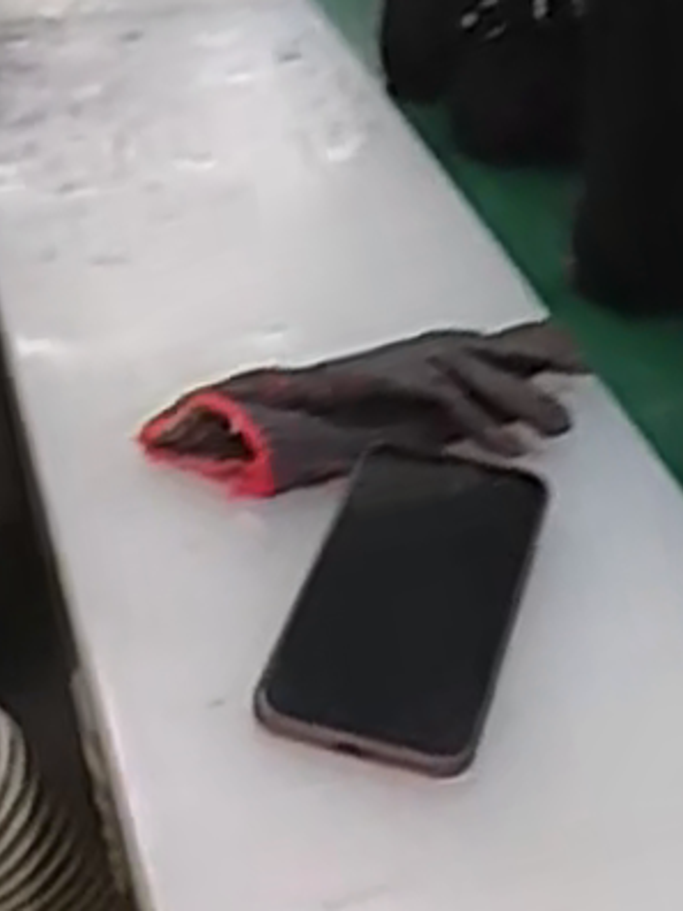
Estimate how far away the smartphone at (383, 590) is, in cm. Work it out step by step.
Edge pixels: (446, 453), (358, 757)
Actual span across the view: about 11.3 cm
Span in the image = sqrt((446 - 358)^2 + (757 - 453)^2) = 316 px
Focal length: about 1650 px
Distance from the camera = focal length * actual span / span in the image = 1650 * 11.3 / 316 = 59.0 cm
